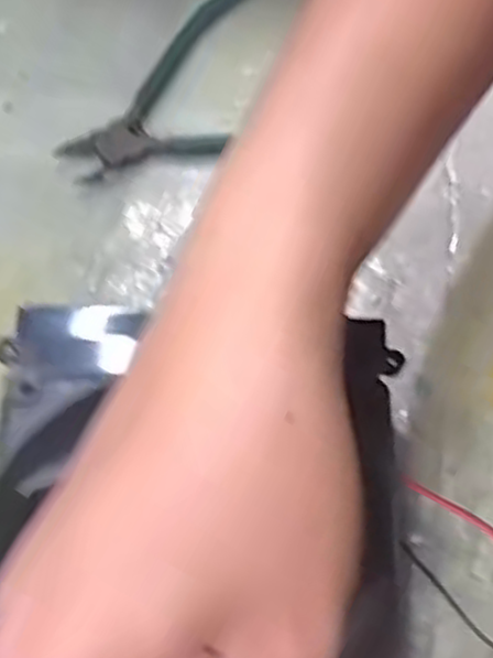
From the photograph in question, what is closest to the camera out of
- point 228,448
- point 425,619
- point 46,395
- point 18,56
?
point 228,448

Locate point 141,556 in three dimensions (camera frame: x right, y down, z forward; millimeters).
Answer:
(-20, 43, 161)

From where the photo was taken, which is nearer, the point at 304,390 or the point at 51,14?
the point at 304,390

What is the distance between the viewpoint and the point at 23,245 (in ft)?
1.285

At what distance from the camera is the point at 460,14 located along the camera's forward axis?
206 millimetres

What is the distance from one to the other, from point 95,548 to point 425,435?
0.677ft

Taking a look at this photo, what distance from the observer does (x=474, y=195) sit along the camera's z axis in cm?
39.5

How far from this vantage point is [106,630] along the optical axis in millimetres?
160

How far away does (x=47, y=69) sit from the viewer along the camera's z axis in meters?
0.447

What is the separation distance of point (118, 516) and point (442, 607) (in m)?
0.188

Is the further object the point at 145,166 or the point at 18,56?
the point at 18,56

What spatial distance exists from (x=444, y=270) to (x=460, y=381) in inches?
2.31

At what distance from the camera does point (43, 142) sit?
1.374ft

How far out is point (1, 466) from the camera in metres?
0.251

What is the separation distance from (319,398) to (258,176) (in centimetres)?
5.4

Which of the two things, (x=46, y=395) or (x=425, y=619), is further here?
(x=425, y=619)

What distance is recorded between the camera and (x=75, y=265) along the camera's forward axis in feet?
1.256

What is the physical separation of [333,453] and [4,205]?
0.916 ft

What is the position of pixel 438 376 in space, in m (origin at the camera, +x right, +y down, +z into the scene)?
(0.081, 0.020, 0.350)

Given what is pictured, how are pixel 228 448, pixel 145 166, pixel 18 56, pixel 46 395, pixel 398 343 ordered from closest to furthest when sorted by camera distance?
pixel 228 448, pixel 46 395, pixel 398 343, pixel 145 166, pixel 18 56

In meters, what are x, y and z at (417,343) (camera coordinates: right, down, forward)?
(0.075, 0.006, 0.364)

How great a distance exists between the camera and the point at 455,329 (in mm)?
358
